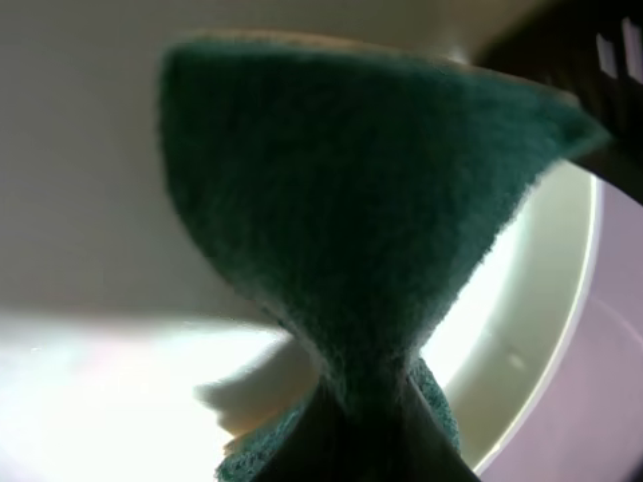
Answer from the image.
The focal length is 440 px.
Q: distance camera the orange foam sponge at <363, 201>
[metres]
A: 0.078 m
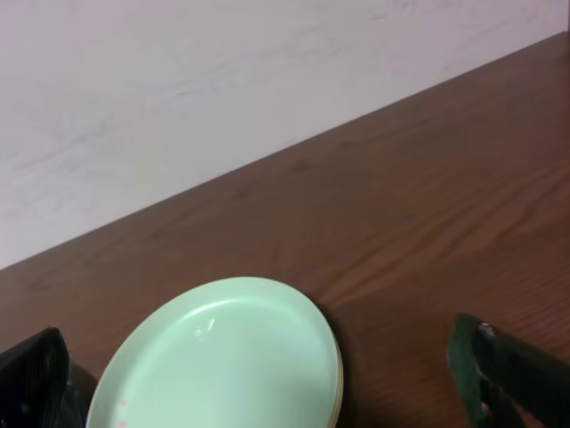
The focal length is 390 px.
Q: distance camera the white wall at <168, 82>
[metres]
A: 0.541 m
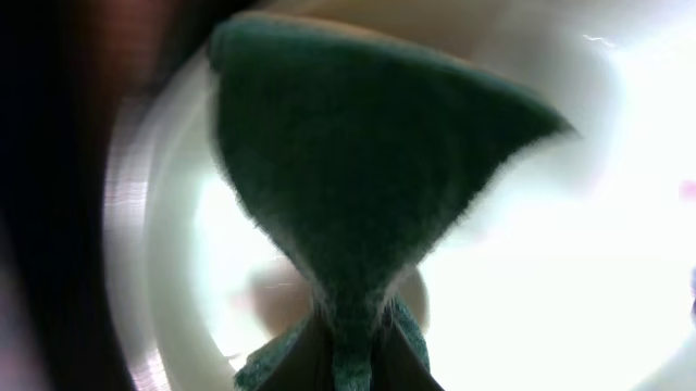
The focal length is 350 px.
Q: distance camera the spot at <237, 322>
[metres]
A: 0.115 m
